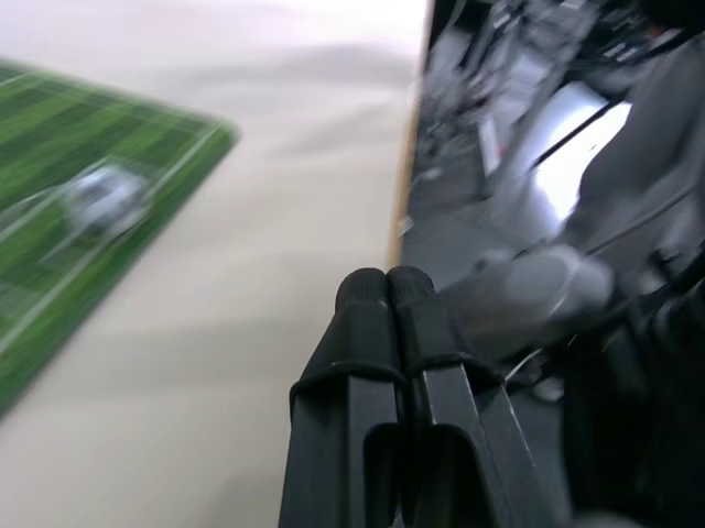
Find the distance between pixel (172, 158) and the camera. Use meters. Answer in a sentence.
Pixel (172, 158) has a depth from the camera of 0.185 m.
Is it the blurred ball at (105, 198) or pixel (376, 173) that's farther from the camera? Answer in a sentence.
Between the blurred ball at (105, 198) and pixel (376, 173), the one lying at greater depth is pixel (376, 173).
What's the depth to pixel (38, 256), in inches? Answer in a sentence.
From the lens, pixel (38, 256) is about 5.3 in away.
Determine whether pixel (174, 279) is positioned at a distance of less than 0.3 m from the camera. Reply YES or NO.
YES
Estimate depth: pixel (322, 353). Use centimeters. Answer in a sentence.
The camera sees pixel (322, 353) at a depth of 6.8 cm.
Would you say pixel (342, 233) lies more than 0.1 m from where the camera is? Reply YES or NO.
YES
